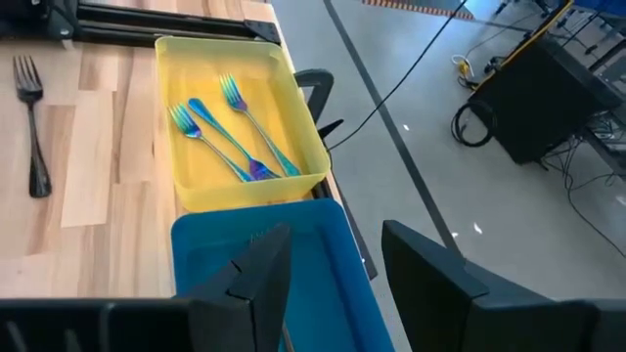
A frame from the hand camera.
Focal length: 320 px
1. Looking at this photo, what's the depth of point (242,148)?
~44.9 centimeters
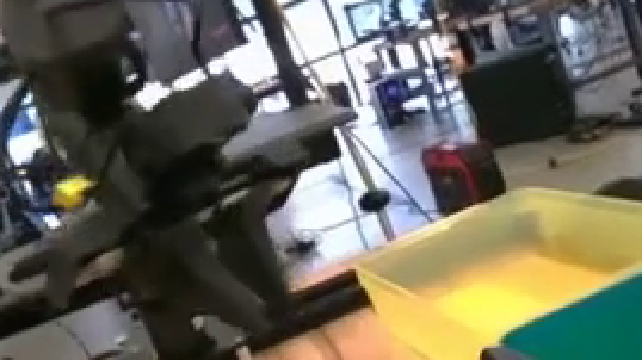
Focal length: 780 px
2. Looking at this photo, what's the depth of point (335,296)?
~79.4 centimeters
